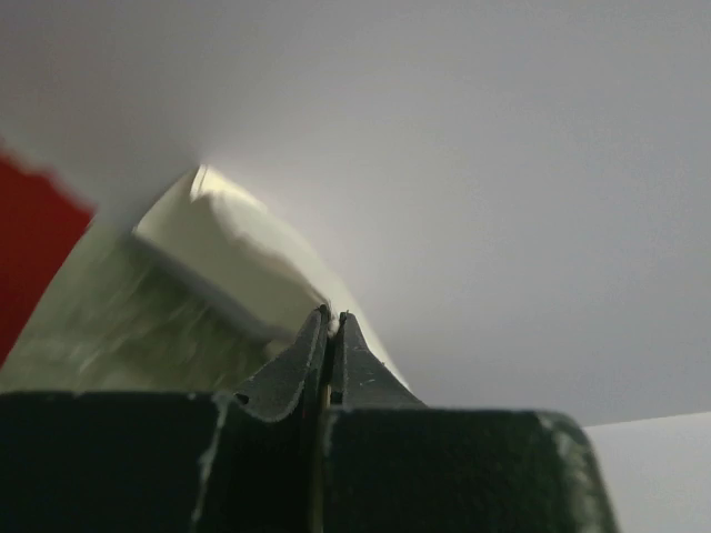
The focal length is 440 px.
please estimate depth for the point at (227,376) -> 0.584 m
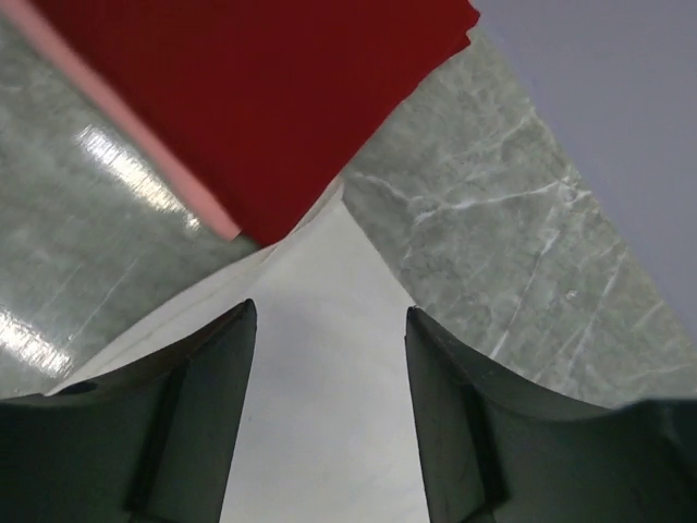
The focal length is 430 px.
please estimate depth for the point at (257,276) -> 0.296 m
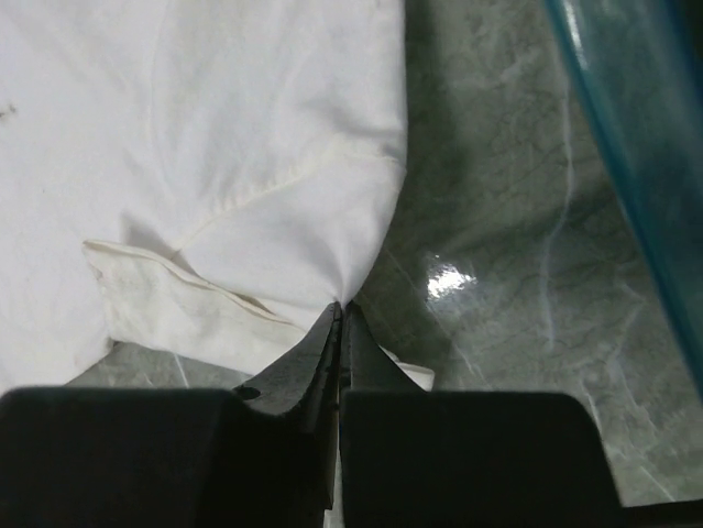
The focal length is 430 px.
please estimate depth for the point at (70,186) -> 0.256 m
